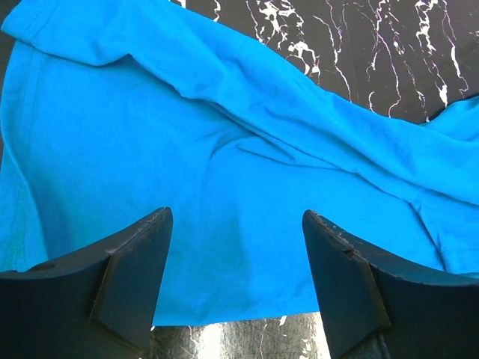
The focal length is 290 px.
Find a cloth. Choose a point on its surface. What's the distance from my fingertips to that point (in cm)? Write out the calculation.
Where the fingertips would meet: pixel (236, 220), depth ≈ 14.9 cm
Cloth: pixel (142, 108), depth ≈ 23.8 cm
Ahead = object depth - fingertip depth = 23.8 - 14.9 = 8.9 cm
Right of the fingertips ≈ -7.8 cm
Down from the fingertips ≈ -8.0 cm
Total distance = √(ahead² + right² + down²) = √(8.9² + (-7.8)² + (-8.0)²) = 14.3 cm
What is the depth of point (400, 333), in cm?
6.3
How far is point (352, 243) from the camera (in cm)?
10.1
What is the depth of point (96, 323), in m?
0.074
